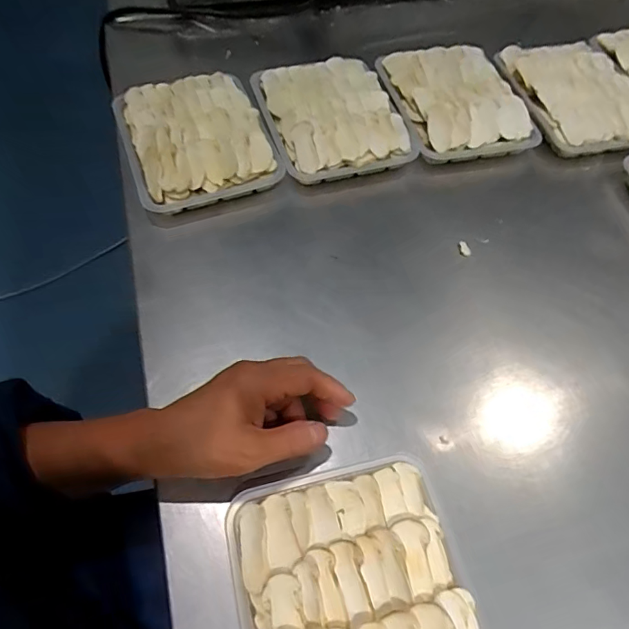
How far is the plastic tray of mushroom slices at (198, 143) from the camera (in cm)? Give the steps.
Endpoints: (128, 162), (264, 125)
True span ≈ 14.1 cm
Span in the image = √((264 − 128)² + (162 − 125)²) = 141 px
Focal length ≈ 470 px
Depth = focal length × true span ÷ span in the image = 470 × 14.1 ÷ 141 = 47.0 cm
